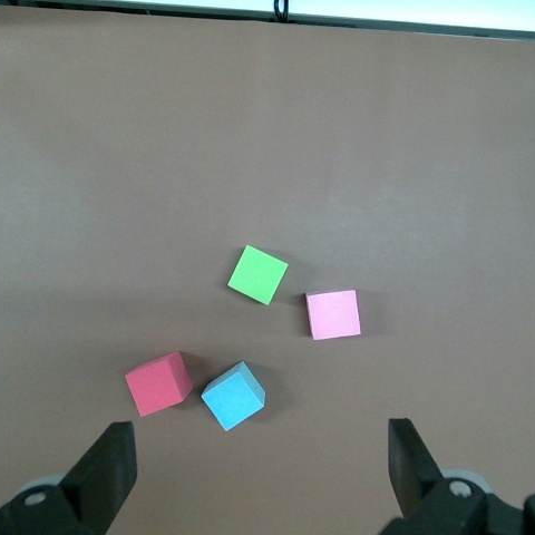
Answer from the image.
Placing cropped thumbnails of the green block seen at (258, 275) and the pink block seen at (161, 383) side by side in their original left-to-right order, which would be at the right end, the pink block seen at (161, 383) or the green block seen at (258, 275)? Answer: The green block.
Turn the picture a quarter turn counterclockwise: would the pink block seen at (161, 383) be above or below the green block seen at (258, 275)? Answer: Below.
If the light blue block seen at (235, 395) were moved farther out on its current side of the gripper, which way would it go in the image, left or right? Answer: Left.
